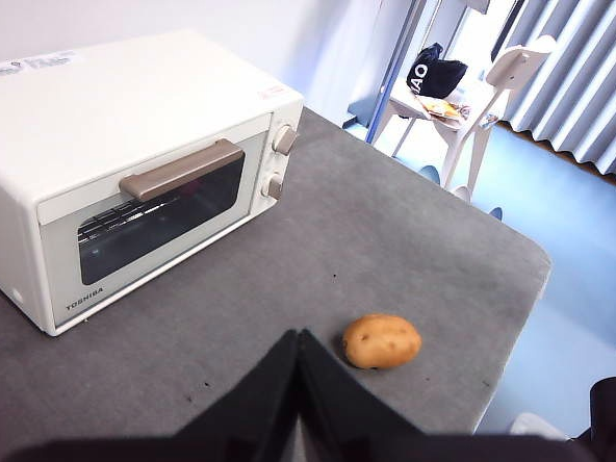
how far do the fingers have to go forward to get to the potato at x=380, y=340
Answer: roughly 14.2 inches
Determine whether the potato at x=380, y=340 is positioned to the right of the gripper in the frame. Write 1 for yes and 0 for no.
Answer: 1
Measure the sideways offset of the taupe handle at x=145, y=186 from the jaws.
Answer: 5.3 inches left
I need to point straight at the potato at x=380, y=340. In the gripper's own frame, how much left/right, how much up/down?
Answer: 3.7 inches right, 8.4 inches down
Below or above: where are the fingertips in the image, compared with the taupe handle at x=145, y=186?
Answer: below
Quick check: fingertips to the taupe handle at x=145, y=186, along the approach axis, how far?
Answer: roughly 11.9 inches
